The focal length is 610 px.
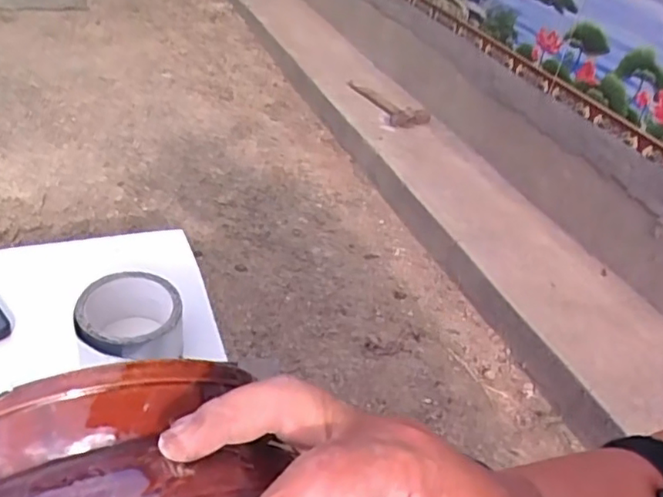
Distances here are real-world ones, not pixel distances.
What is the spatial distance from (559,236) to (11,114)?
1417mm

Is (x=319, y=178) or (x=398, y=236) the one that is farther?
(x=319, y=178)

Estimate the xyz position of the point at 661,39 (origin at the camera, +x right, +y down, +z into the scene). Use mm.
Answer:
(533, -339, 1040)

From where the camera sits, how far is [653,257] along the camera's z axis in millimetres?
1126

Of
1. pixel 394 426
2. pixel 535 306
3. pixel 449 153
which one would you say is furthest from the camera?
pixel 449 153

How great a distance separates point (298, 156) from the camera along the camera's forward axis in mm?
1612

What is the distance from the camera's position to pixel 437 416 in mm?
993

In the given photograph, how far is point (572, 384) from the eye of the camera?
100.4 centimetres

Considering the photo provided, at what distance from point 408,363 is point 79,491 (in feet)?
2.959

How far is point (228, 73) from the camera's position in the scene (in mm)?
2011

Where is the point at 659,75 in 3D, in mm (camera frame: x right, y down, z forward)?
(540, -287, 1061)

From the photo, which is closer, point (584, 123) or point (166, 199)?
point (584, 123)

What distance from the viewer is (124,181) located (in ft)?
4.609

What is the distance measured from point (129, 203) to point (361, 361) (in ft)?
2.142

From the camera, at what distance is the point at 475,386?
1.056m

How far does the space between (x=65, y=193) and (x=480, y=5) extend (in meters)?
1.032

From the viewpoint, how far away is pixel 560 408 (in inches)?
40.81

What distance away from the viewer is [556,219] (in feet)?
4.406

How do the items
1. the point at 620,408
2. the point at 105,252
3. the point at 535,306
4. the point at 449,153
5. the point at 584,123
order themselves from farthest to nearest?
the point at 449,153
the point at 584,123
the point at 535,306
the point at 620,408
the point at 105,252

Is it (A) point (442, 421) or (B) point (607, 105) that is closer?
(A) point (442, 421)

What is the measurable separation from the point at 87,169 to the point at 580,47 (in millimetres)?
1096

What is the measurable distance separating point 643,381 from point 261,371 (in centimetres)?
60.5

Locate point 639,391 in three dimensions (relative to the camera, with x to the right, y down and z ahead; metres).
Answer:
(0.471, 0.221, 0.979)
